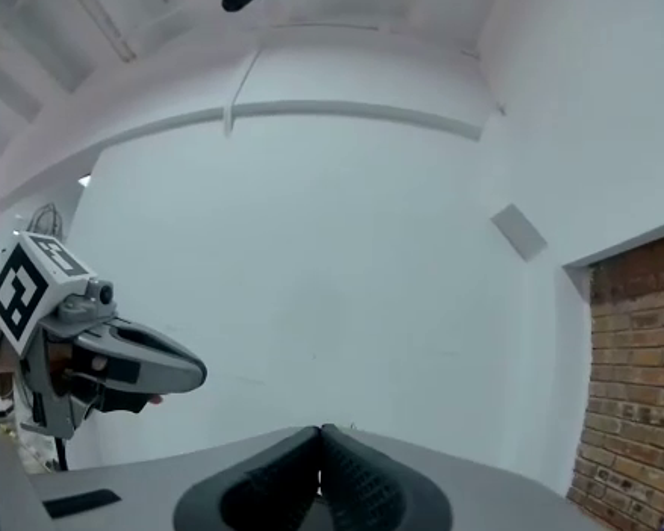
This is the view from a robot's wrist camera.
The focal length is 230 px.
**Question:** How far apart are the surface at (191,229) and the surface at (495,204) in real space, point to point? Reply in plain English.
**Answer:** That's roughly 141.5 centimeters.

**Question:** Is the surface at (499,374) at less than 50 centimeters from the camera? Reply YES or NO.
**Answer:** NO.

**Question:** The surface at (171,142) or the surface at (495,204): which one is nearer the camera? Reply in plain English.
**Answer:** The surface at (495,204) is in front.

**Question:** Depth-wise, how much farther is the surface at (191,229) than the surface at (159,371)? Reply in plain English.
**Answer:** About 84.5 centimeters further away.

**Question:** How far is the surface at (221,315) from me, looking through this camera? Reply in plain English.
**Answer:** I'd estimate 85.3 centimeters.

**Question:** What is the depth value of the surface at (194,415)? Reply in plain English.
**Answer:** I'd estimate 72.5 centimeters.

